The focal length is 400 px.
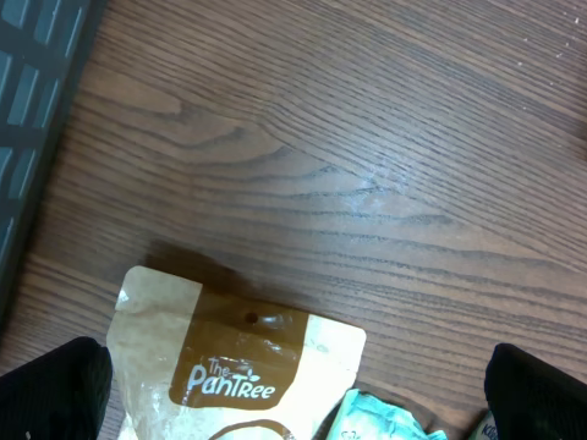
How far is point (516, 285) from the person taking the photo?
0.268m

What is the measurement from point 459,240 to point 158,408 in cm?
21.0

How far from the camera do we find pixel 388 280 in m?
0.262

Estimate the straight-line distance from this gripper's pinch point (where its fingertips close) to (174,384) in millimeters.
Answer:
150

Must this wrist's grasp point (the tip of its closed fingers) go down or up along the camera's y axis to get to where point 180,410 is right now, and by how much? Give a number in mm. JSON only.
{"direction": "down", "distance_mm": 71}

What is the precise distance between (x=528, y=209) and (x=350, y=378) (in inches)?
6.39

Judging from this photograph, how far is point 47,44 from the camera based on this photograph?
0.171 m

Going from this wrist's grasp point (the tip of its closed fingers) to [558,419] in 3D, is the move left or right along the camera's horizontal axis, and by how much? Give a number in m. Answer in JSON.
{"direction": "right", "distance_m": 0.049}

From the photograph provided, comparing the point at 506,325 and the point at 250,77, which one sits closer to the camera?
the point at 250,77

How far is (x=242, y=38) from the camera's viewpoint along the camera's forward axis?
241 millimetres

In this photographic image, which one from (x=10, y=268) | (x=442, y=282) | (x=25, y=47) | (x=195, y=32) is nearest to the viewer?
(x=25, y=47)

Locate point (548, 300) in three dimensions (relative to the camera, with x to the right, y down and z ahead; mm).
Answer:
(175, 55, 270)

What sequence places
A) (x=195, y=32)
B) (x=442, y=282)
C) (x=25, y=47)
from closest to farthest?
(x=25, y=47), (x=195, y=32), (x=442, y=282)

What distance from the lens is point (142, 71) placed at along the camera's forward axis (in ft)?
0.785

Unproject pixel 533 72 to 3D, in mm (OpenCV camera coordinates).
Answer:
(155, -95, 254)

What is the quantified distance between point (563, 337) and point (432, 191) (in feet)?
0.463

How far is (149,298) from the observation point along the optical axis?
22.8 cm

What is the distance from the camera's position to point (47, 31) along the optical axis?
6.59 inches

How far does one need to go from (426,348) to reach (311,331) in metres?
0.084

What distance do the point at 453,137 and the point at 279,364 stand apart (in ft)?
0.587

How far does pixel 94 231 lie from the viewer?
0.247m

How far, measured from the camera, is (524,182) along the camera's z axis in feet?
0.856

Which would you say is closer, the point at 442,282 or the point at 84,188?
the point at 84,188

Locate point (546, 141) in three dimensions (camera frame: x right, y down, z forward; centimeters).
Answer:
(16.6, -5.2, 25.9)

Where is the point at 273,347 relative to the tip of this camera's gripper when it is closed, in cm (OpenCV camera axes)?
(-1.1, 4.2, 14.0)

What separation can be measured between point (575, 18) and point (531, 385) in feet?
0.894

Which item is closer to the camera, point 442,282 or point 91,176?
point 91,176
